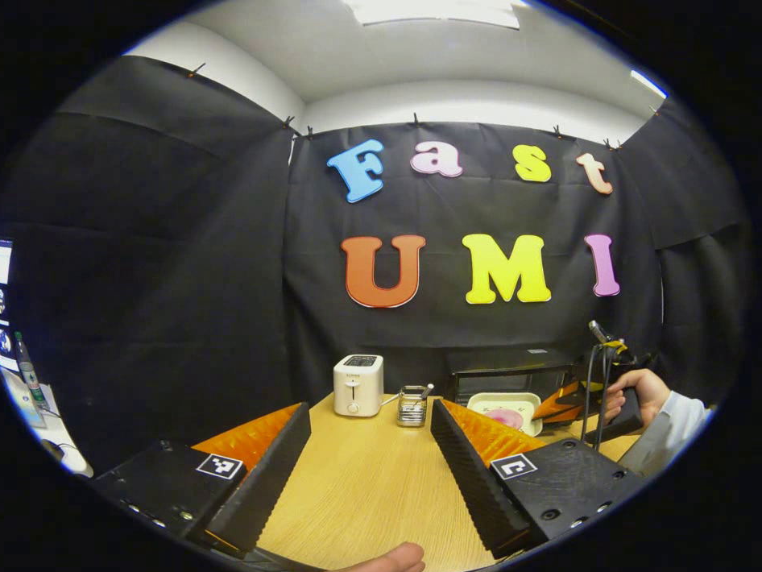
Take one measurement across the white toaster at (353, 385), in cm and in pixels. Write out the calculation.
True span ≈ 12.4 cm
Endpoints: (333, 385), (383, 385)
Span in pixels = 383 - 333 = 50 px
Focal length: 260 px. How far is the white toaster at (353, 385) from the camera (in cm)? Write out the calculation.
Depth = focal length * true span / span in pixels = 260 * 12.4 / 50 = 64.5 cm
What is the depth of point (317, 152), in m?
1.038
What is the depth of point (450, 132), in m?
0.939
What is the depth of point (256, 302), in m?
0.813
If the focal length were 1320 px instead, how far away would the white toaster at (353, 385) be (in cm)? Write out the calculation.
Depth = focal length * true span / span in pixels = 1320 * 12.4 / 50 = 327.4 cm
